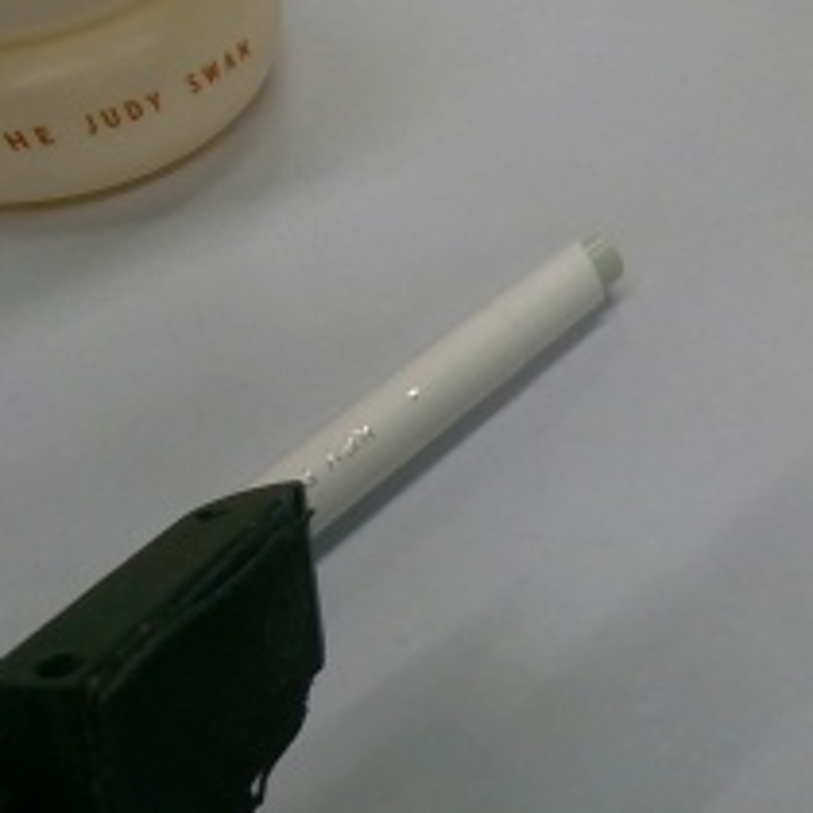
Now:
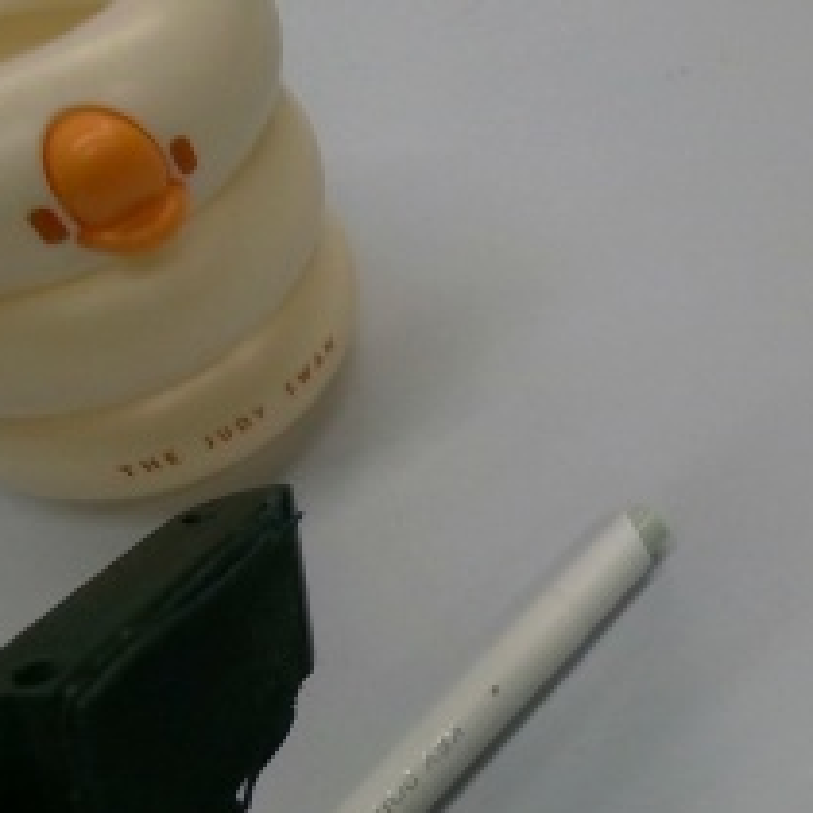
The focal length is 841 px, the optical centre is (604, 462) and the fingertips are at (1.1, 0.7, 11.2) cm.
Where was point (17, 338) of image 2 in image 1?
out of view
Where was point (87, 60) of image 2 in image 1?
out of view
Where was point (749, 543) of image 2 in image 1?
[714, 293]
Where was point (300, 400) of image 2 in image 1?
[207, 109]
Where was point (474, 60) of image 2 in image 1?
out of view
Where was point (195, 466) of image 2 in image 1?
[78, 159]
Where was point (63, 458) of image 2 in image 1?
out of view
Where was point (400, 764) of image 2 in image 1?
[304, 467]
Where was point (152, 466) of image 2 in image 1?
[19, 144]
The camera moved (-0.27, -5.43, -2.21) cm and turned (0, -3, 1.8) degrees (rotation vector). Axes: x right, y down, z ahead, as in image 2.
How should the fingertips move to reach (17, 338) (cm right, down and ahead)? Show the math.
Same point in image 1: out of view, so can't triangulate
Estimated depth ≈ 14.2 cm
Right of the camera = (x - centre x) · depth / focal length = (17 - 604) · 14.2 / 841 = -9.9 cm
Down from the camera = (y - centre y) · depth / focal length = (338 - 462) · 14.2 / 841 = -2.1 cm
From the fingertips = (right, down, depth) - fingertips = (-9.9, -2.1, 14.2) - (1.1, 0.7, 11.2) = (-11.0, -2.8, 3.0) cm
Would the fingertips close on that exact spot? no
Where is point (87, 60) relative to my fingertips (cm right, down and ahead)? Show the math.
Same point in image 1: out of view, so can't triangulate
Estimated depth ≈ 12.3 cm
Right of the camera ≈ -7.7 cm
Down from the camera ≈ -6.0 cm
From the fingertips = (right, down, depth) - fingertips = (-7.7, -6.0, 12.3) - (1.1, 0.7, 11.2) = (-8.8, -6.7, 1.1) cm
Would the fingertips close on that exact spot? no
